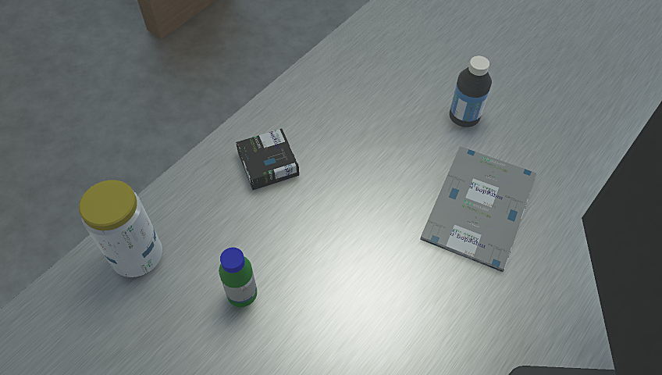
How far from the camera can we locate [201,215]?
918 mm

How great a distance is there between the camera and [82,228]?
1.76 meters

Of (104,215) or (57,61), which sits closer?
(104,215)

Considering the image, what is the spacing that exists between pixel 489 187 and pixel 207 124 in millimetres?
1251

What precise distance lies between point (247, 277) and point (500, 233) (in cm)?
38.2

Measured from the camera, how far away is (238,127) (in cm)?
101.5

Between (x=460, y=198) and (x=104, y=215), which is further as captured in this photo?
(x=460, y=198)

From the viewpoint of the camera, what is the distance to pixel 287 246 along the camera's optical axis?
889 mm

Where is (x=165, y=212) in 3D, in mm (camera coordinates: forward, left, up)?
(921, 255, -38)

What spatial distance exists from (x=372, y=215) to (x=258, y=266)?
0.19 m

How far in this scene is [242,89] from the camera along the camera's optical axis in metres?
2.07

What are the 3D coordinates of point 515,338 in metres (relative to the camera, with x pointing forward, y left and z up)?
(0.812, -0.250, -0.205)

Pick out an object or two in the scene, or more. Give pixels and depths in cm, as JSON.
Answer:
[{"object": "book", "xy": [479, 208], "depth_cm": 91.6}, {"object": "bottle", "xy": [471, 93], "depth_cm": 95.1}]

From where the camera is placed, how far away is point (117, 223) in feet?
2.44

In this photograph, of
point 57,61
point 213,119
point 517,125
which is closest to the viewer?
point 517,125

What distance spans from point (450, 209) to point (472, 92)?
0.19m

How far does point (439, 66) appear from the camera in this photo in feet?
3.60

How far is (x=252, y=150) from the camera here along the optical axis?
952 mm
